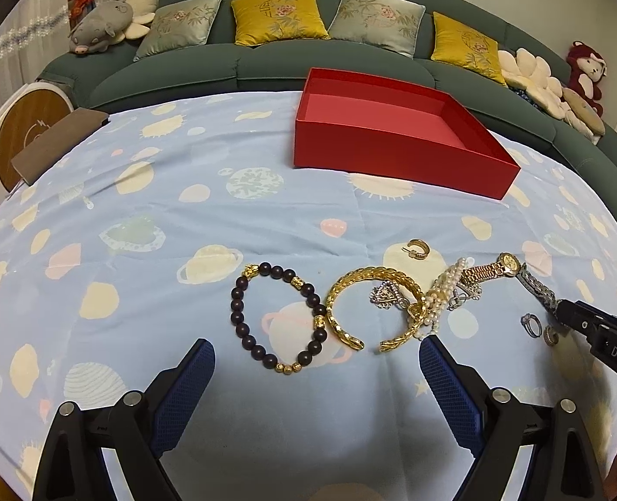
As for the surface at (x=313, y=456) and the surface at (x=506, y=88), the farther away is the surface at (x=506, y=88).
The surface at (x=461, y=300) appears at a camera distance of 16.6 cm.
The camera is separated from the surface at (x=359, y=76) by 36.4 cm.
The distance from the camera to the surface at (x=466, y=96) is 76.4 cm.
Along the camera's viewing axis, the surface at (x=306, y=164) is 24.6 cm out.
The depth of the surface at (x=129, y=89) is 74.2 cm.
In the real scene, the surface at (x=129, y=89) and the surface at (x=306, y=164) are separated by 103.1 cm, point to point.
